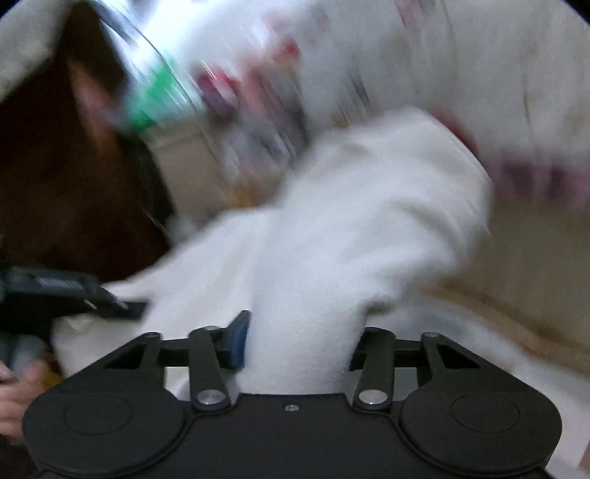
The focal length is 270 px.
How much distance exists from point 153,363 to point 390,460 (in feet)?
0.22

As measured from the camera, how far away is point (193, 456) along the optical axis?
0.126 ft

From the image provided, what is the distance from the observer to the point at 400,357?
0.08m

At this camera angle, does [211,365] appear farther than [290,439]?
Yes

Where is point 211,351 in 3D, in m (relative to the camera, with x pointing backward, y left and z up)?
(-0.080, 0.025, -0.030)

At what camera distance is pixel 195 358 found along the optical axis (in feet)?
0.25

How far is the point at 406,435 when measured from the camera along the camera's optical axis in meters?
0.04

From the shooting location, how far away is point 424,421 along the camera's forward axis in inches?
1.76

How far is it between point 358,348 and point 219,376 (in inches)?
1.90

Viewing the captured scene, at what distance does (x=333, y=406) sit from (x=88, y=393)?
60mm

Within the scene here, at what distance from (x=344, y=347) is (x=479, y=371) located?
4.4cm

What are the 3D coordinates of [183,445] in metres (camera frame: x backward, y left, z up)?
(-0.041, 0.021, -0.037)

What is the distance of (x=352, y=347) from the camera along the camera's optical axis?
86mm

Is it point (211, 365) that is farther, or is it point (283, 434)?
point (211, 365)

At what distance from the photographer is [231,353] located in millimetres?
92

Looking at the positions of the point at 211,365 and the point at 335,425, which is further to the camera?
the point at 211,365

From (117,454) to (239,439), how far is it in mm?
25

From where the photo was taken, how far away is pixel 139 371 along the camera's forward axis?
2.46 inches

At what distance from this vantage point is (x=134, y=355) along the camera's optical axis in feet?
0.25

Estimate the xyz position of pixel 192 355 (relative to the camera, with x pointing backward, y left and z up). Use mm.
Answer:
(-76, 30, -31)
